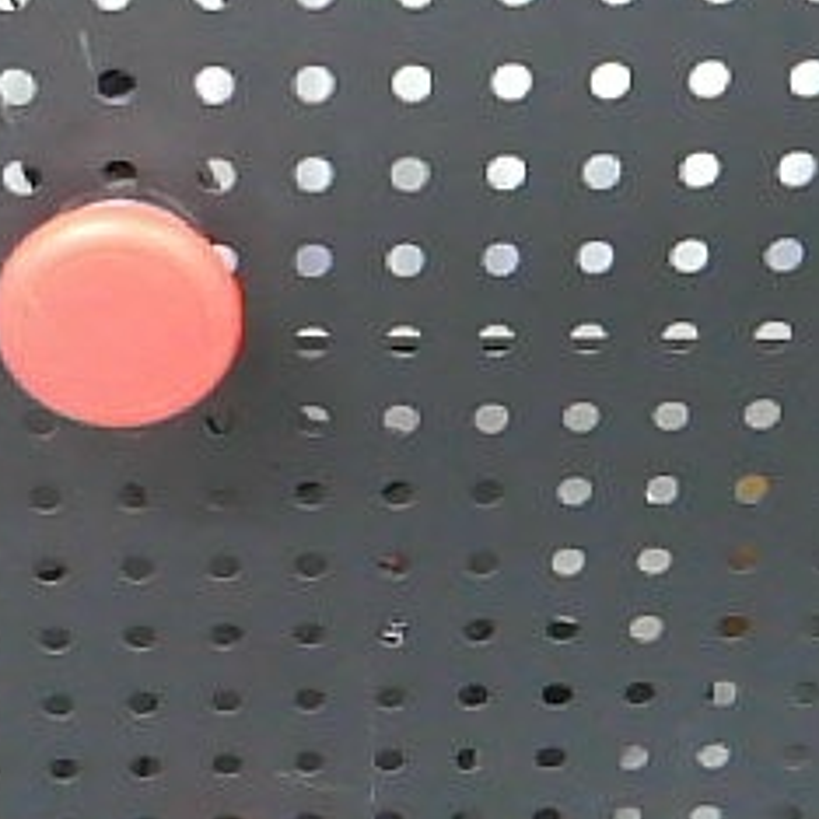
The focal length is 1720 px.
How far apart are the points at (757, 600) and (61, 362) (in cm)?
14.2
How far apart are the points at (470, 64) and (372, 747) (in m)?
0.14
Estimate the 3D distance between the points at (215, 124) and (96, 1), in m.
0.03
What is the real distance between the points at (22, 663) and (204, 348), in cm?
9.0
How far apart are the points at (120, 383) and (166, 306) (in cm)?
1.6
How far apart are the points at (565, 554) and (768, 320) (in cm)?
5.7
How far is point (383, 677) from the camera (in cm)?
32.7
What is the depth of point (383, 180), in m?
0.28
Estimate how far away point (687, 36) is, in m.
0.27
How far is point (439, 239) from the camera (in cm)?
28.6
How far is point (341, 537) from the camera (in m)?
0.31
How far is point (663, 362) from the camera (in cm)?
29.6
